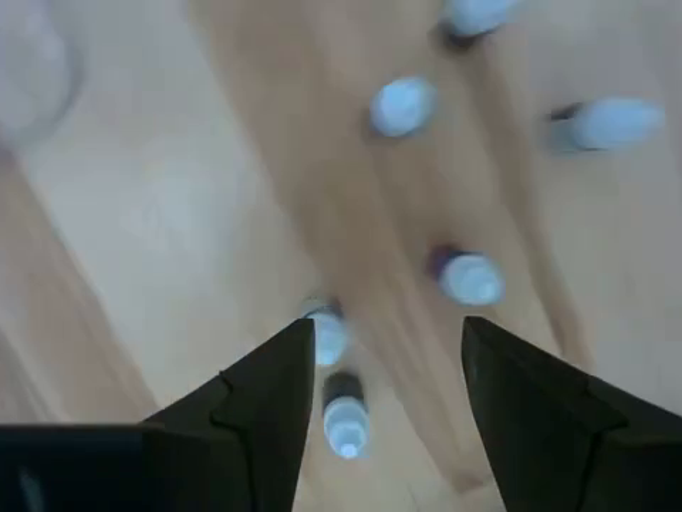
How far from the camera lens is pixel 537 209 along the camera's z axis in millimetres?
200

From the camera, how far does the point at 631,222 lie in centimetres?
20.3

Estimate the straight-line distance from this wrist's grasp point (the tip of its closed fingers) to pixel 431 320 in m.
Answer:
0.102

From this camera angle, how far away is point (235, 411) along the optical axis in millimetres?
64

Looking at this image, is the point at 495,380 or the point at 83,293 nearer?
the point at 495,380

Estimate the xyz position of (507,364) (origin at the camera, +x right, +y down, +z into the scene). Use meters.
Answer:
(0.030, 0.019, 0.081)

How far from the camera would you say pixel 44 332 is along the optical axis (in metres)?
0.199

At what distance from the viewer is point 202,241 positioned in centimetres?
19.6

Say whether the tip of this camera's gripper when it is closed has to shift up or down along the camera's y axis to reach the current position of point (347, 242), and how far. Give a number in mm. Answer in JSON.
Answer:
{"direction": "up", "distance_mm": 26}

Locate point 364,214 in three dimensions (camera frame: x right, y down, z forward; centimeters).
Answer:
(1.0, -1.8, 19.7)

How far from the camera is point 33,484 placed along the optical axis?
0.036 metres

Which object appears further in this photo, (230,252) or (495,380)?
(230,252)

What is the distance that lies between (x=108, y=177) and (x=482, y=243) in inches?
6.32

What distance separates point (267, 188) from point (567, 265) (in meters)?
0.137

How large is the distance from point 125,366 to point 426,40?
0.189m

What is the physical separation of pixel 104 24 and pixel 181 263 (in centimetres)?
9.8

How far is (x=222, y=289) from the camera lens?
20.0 centimetres

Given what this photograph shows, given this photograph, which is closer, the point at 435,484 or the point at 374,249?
the point at 374,249

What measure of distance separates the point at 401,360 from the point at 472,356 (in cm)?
11.5

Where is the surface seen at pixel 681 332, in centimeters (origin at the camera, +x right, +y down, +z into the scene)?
(16.2, 3.6, 21.4)

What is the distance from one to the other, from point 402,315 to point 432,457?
73 millimetres

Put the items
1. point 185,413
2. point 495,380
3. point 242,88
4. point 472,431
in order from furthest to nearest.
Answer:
point 472,431 → point 242,88 → point 495,380 → point 185,413

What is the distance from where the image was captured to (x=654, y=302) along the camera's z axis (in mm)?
210

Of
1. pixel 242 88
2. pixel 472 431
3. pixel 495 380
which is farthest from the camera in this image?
pixel 472 431

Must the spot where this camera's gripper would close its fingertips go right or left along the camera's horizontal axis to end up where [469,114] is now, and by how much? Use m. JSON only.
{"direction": "right", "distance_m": 0.042}

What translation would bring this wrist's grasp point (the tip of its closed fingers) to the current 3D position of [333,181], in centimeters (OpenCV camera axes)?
(-1.6, -5.2, 8.6)

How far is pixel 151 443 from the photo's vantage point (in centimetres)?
3.6
